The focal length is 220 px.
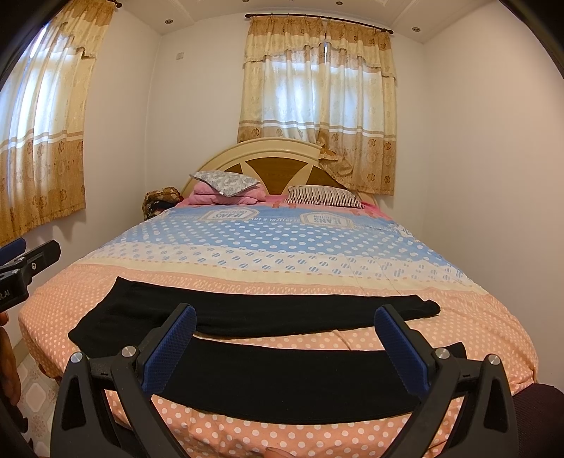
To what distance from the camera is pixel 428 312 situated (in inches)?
15.86

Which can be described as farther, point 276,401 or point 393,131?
point 393,131

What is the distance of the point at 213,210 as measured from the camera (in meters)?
1.37

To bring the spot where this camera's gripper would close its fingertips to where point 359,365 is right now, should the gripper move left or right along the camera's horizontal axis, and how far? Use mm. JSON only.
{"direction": "right", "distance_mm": 118}

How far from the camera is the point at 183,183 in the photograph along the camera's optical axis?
1968mm

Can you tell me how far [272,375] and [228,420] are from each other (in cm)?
10.1

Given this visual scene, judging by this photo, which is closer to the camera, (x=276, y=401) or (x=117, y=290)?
(x=276, y=401)

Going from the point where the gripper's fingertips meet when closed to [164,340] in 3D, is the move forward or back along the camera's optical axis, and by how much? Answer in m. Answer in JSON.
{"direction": "back", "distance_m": 0.054}

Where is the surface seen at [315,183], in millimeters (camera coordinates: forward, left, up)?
(1923, -276, 543)

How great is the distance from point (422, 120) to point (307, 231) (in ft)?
6.28

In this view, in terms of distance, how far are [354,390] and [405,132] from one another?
2270mm

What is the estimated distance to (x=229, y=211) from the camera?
136.5cm

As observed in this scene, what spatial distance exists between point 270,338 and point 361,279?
36.8cm

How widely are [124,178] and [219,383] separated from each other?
2.14m

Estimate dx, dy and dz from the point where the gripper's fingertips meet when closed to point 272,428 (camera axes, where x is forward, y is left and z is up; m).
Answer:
(0.085, 0.018, -0.218)

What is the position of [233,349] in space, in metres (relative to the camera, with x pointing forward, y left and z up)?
(0.330, 0.088, -0.182)

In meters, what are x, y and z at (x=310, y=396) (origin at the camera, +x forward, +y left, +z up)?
(0.249, -0.035, -0.219)

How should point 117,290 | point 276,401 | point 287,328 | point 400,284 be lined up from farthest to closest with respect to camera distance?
1. point 400,284
2. point 117,290
3. point 287,328
4. point 276,401

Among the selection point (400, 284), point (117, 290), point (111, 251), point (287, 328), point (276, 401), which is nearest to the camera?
point (276, 401)

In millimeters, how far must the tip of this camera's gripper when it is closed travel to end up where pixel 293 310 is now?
332

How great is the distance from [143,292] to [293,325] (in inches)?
14.58

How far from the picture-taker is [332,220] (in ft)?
4.14

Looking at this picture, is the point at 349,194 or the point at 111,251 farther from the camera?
the point at 349,194

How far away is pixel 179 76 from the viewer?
157.9 cm

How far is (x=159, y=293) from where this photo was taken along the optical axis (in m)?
0.45

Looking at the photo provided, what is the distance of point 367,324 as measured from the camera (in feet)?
1.28

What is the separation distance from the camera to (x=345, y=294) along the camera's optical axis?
20.77 inches
